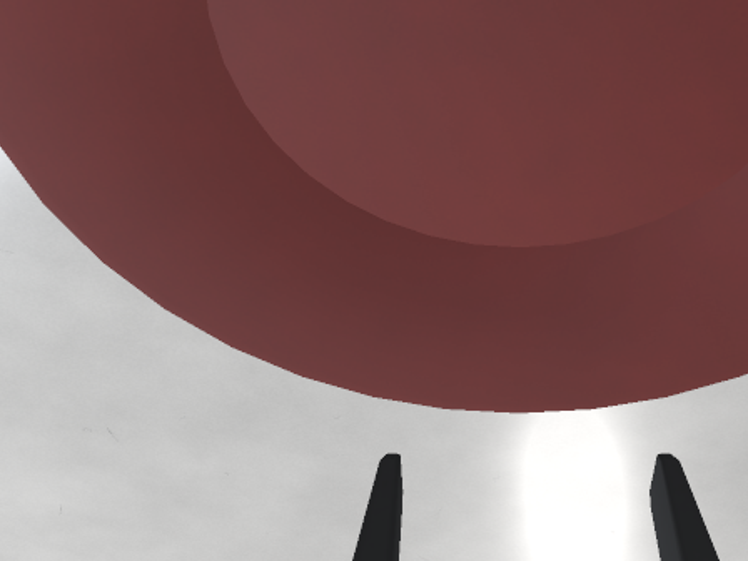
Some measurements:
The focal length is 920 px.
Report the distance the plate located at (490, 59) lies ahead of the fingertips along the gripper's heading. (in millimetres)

about 107 millimeters

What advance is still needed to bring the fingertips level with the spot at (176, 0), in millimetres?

about 106 millimeters

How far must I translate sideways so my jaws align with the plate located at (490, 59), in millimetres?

2 millimeters left

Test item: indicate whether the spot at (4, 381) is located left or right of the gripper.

left

